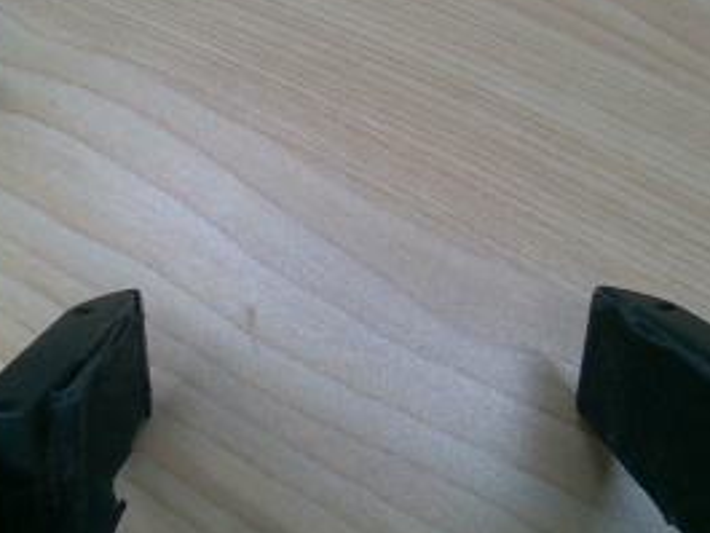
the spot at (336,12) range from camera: 16.1 cm.
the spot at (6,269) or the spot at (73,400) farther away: The spot at (6,269).
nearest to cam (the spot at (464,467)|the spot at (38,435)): The spot at (38,435).
